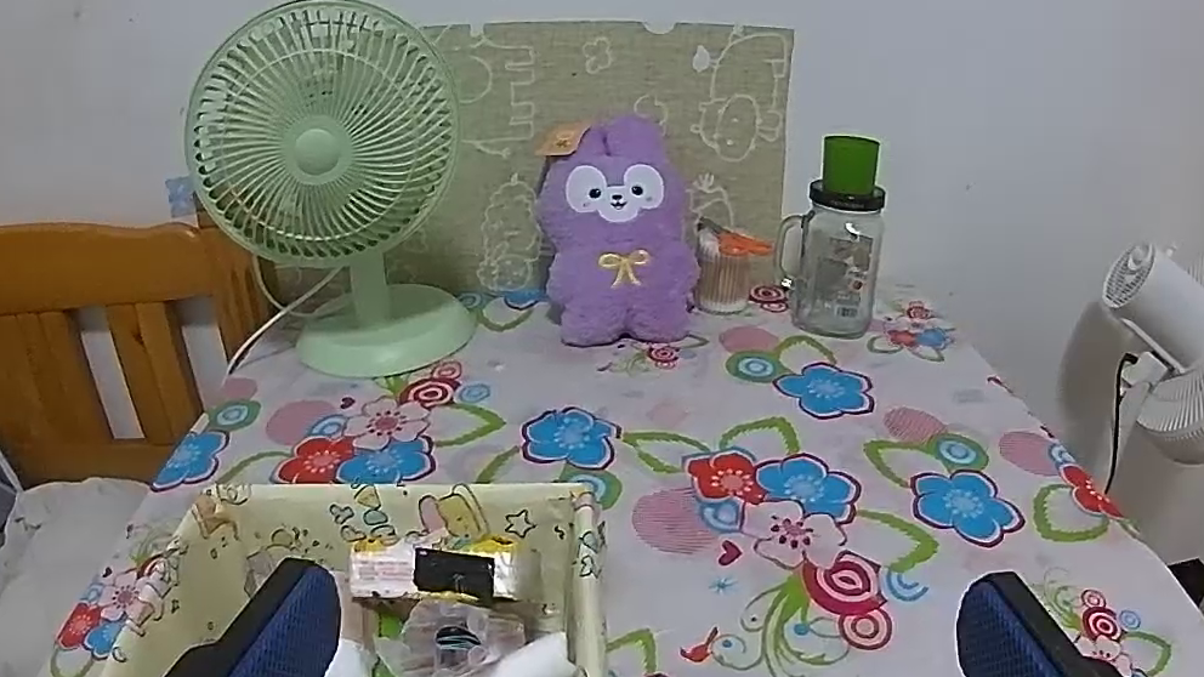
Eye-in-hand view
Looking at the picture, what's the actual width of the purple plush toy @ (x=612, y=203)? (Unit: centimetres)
Measured across, the purple plush toy @ (x=612, y=203) comes to 12.5 centimetres.
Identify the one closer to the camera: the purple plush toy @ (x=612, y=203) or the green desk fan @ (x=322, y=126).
From the camera's viewpoint, the closer of the purple plush toy @ (x=612, y=203) and the green desk fan @ (x=322, y=126) is the green desk fan.
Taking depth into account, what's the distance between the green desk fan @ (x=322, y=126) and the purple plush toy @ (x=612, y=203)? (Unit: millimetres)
A string stretched from the green desk fan @ (x=322, y=126) to the purple plush toy @ (x=612, y=203) would measure 276 millimetres.
